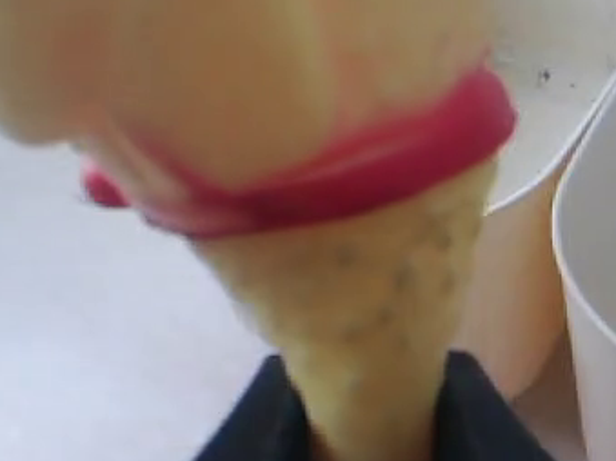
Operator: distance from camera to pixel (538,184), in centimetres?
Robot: 25.0 cm
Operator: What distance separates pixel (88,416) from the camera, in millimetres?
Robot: 413 mm
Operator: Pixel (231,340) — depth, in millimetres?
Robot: 421 mm
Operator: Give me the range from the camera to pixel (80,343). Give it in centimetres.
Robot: 44.0 cm
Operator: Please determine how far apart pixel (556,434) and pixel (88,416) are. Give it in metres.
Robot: 0.204 m
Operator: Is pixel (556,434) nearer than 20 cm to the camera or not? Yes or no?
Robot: no
